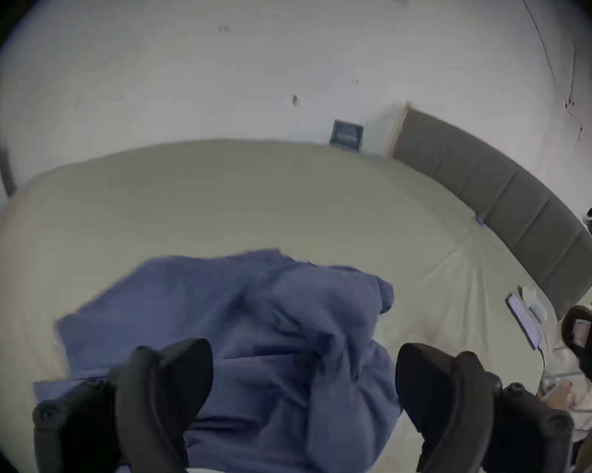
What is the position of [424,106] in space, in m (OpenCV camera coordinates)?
(0.775, -0.833, 0.952)

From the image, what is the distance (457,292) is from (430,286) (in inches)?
3.09

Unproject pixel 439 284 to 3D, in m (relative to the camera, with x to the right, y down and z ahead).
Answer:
(0.269, 0.086, 0.319)

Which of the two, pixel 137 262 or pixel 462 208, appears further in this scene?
pixel 462 208

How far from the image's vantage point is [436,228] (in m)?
0.481

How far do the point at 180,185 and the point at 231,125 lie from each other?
0.500m

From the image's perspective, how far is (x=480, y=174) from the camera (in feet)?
1.797

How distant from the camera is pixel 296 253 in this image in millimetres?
311

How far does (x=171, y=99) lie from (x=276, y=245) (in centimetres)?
77.1

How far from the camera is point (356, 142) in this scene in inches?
39.79

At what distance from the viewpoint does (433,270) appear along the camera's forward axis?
347 millimetres

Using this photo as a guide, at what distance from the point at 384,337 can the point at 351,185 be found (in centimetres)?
45.7

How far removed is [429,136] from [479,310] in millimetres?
804

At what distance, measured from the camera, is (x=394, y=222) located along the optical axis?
456 millimetres

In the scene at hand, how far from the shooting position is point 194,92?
24.34 inches

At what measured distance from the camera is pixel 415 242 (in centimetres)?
41.0

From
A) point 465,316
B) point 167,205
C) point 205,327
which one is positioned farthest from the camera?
point 167,205

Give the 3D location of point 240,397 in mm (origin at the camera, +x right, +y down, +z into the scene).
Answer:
(-50, 138, 138)

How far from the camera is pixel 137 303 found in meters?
0.187

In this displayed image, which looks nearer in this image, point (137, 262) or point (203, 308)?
point (203, 308)

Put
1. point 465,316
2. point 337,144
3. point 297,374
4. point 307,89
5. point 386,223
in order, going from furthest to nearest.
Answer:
1. point 337,144
2. point 307,89
3. point 386,223
4. point 465,316
5. point 297,374

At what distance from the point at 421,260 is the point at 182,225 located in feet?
1.475
